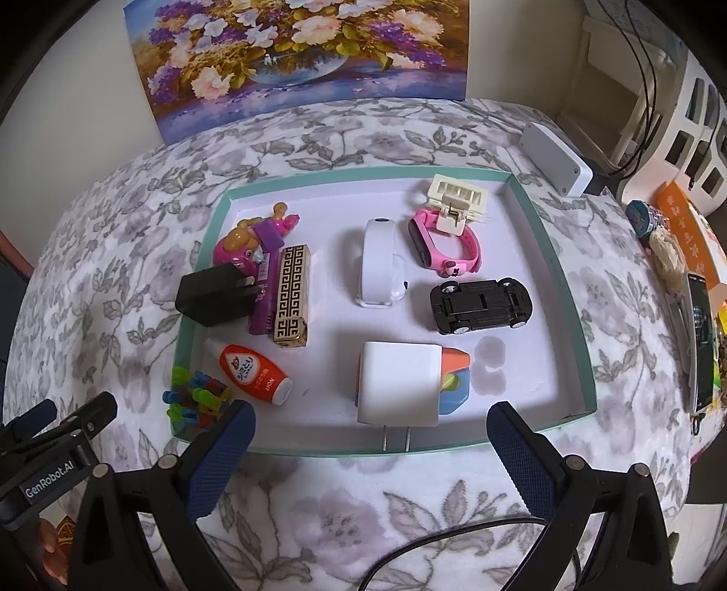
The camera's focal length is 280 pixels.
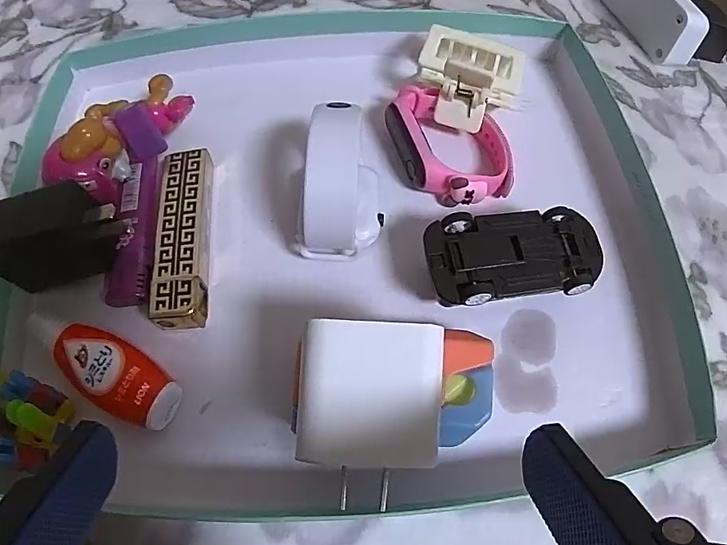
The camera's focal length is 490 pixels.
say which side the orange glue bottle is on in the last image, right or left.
left

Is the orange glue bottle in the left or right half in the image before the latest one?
left

